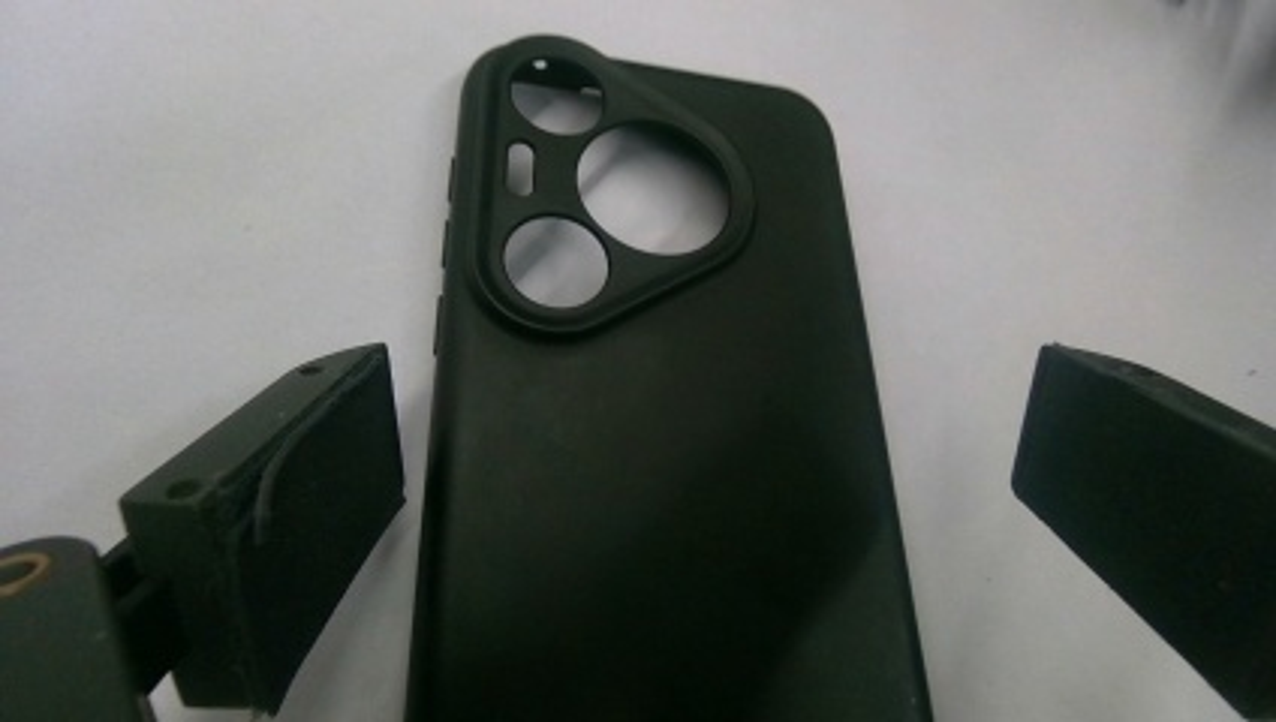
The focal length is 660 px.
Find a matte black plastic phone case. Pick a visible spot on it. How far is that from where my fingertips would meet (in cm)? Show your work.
Where the fingertips would meet: pixel (696, 372), depth ≈ 11.2 cm
Matte black plastic phone case: pixel (666, 576), depth ≈ 9.8 cm
Forward = object depth - fingertip depth = 9.8 - 11.2 = -1.4 cm
Right of the fingertips ≈ -0.6 cm
Down from the fingertips ≈ 3.0 cm
Straight-line distance = sqrt(forward^2 + right^2 + down^2) = sqrt((-1.4)^2 + (-0.6)^2 + 3.0^2) = 3.4 cm
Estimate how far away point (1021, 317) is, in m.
0.147
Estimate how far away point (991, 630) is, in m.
0.118
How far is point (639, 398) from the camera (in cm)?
10.7
